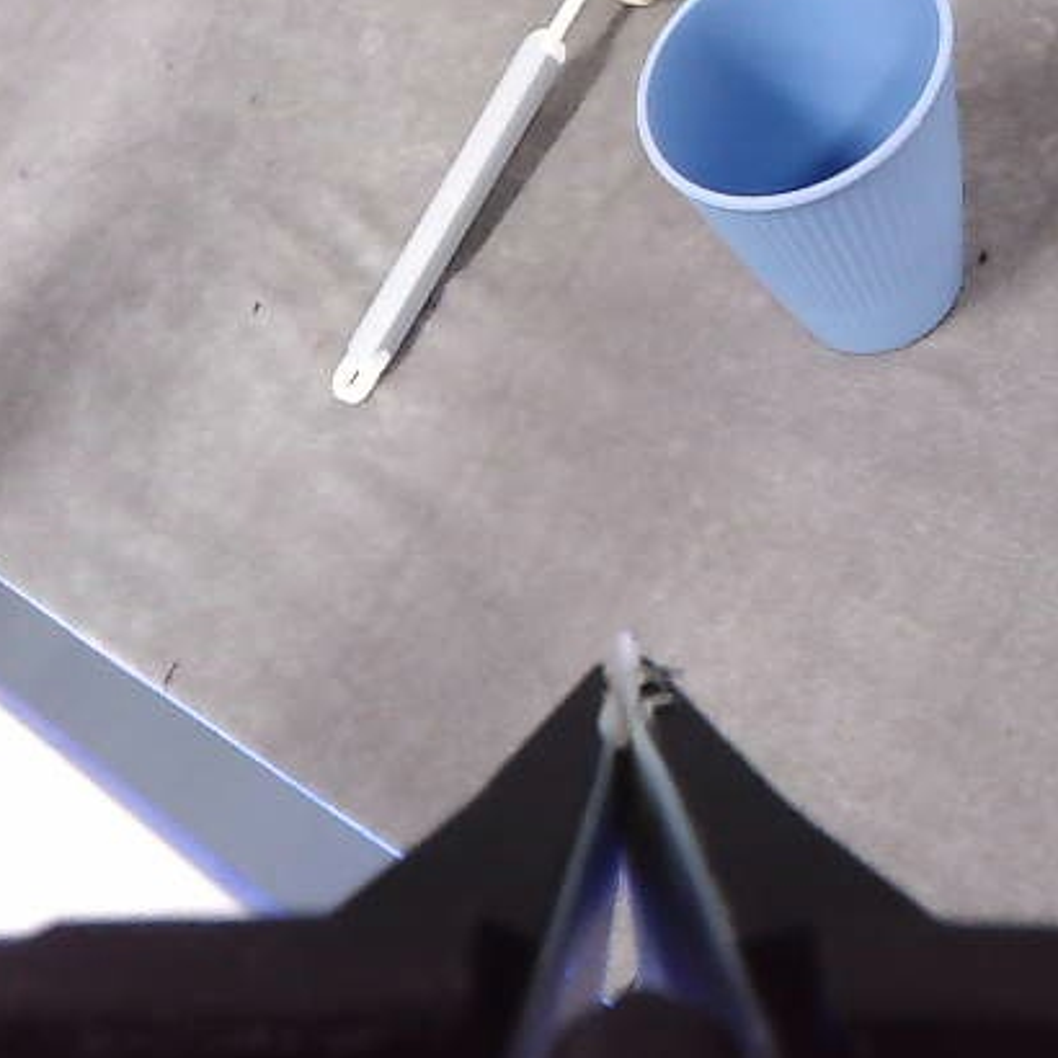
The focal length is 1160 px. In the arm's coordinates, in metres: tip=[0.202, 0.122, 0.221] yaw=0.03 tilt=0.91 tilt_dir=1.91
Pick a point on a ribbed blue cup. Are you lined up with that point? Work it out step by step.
Ribbed blue cup: at (798, 83)
Going straight down, the gripper lands at: (907, 914)
Error right in the picture ≈ 0.001 m
Error up in the picture ≈ 0.225 m
Picture right, in the arm's axes = (cos(yaw), sin(yaw)) = (cos(0.03), sin(0.03)) = (1.000, 0.030)
Picture up, in the arm's axes = (-sin(yaw), cos(yaw)) = (-0.030, 1.000)
Move = error right × picture right + error up × picture up = 0.001 × (1.000, 0.030) + 0.225 × (-0.030, 1.000) = (-0.006, 0.225) m
Goal = tip + move = (0.202, 0.122) + (-0.006, 0.225) = (0.196, 0.347) m
Length of the move = √((-0.006)² + 0.225²) = 0.225 m
Lined up (within 0.02 m)? 0.225 ≥ 0.02, so no
